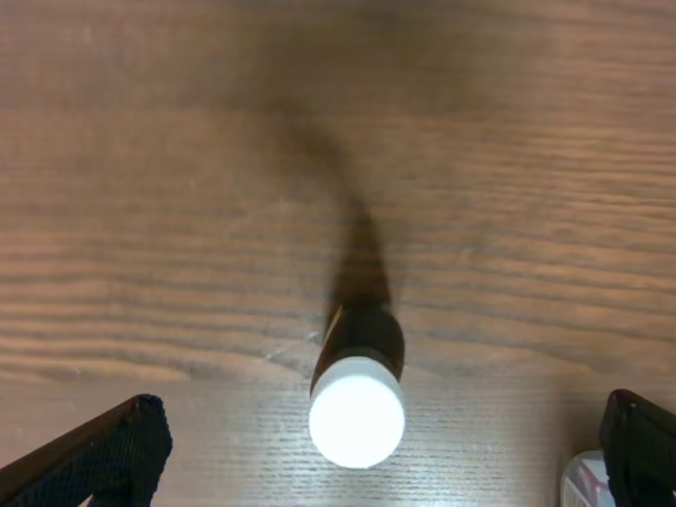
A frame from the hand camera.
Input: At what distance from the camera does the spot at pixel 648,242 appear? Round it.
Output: 9 inches
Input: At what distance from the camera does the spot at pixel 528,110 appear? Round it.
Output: 9 inches
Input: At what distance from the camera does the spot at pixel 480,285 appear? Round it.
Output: 10 inches
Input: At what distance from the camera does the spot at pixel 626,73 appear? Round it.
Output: 9 inches
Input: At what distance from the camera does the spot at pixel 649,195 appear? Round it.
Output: 9 inches
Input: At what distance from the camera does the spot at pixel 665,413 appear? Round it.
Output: 3 inches
